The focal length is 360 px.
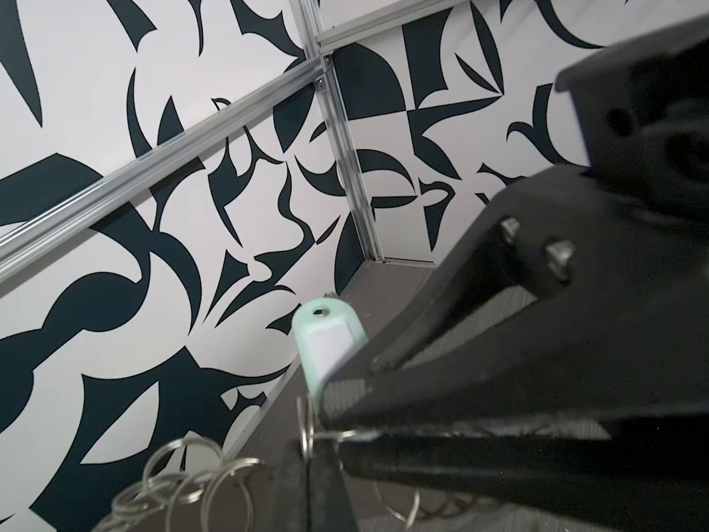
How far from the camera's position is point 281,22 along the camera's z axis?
61.4 centimetres

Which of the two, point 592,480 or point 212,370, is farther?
point 212,370

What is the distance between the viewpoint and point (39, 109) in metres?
0.333

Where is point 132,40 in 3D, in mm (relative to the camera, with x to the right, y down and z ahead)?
(-274, -260, 405)

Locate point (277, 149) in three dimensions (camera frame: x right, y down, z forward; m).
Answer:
(-0.142, -0.199, 0.640)

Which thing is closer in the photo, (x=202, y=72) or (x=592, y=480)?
(x=592, y=480)

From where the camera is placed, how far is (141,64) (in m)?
0.419

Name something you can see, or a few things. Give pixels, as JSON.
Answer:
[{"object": "keyring", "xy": [187, 489]}, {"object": "tag", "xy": [326, 334]}]

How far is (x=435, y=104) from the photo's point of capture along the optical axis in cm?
66.2

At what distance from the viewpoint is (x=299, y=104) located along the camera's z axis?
0.677 metres

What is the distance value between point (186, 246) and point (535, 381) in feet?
1.691

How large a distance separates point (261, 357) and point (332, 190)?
1.186 ft

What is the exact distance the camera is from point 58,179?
355 millimetres

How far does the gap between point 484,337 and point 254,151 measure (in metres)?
0.587

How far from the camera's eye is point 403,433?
8.5 cm

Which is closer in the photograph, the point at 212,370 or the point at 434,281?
the point at 434,281

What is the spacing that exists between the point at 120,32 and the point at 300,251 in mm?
434

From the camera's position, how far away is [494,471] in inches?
3.10
